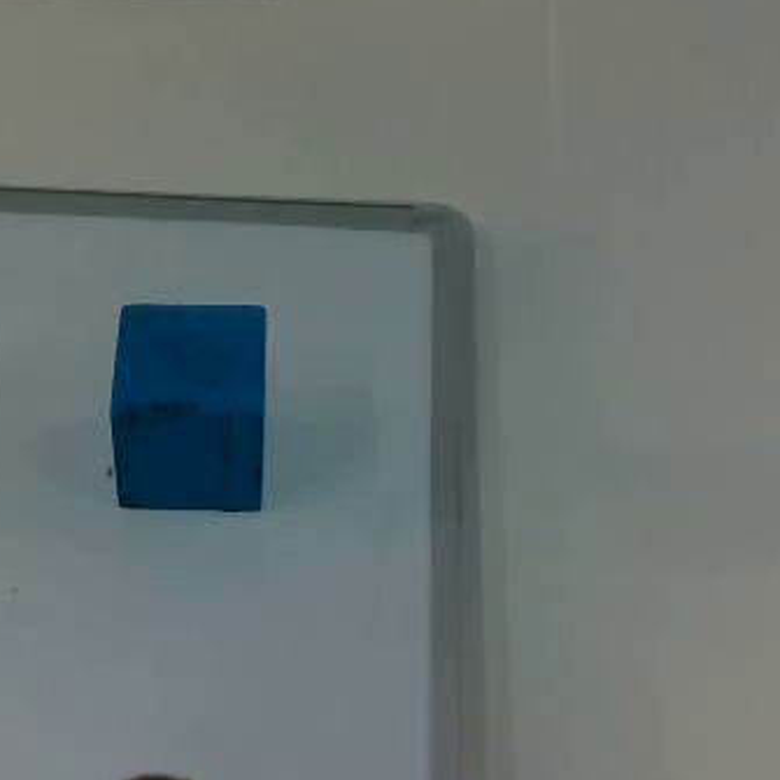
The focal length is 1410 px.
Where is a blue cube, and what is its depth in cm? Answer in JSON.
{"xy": [192, 408], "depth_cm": 43.8}
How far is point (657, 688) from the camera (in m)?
0.43
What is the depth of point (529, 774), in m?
0.41
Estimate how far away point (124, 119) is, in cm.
63.1
